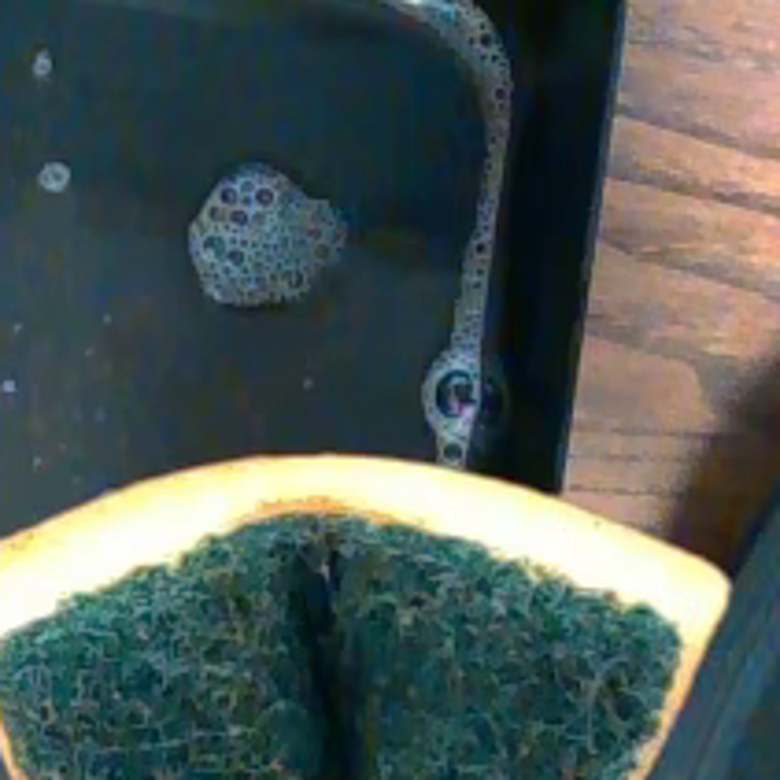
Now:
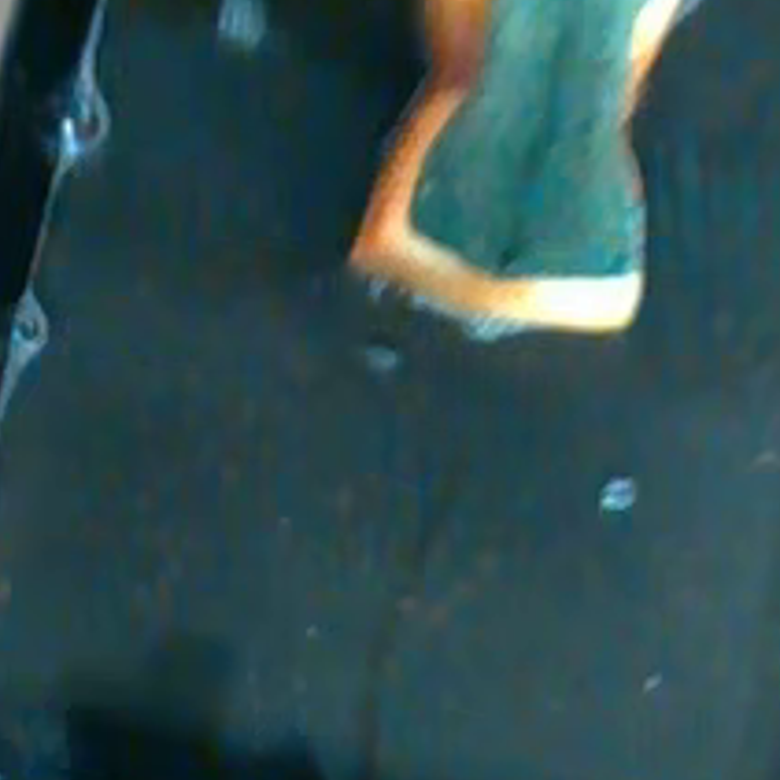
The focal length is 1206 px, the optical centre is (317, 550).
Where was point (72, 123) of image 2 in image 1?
out of view
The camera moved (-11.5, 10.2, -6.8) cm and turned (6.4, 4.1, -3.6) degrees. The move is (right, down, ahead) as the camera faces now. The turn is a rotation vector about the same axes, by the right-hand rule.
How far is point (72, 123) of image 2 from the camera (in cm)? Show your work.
Same point in image 1: out of view, so can't triangulate
Estimated depth ~ 23.5 cm
